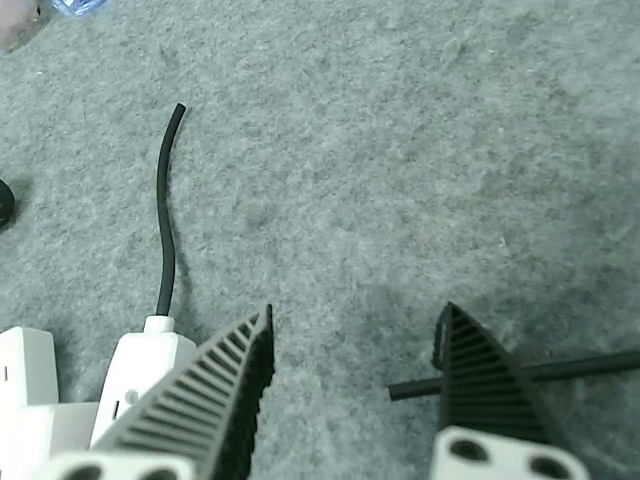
The distance between the camera and the grey carpet seen at (400, 150) comes out to 20 centimeters.
In camera coordinates, the point at (252, 123) has a depth of 24 centimeters.
The distance from the camera to the point at (578, 109) is 18 centimeters.
The distance from the camera to the point at (327, 101) is 23 centimeters.
By my estimate, the point at (295, 158) is 22 centimeters from the camera.
In the real scene, the point at (252, 123) and the grey carpet seen at (400, 150) are separated by 8 centimeters, point to point.
The distance of the point at (107, 160) from the point at (33, 307) is about 9 centimeters.
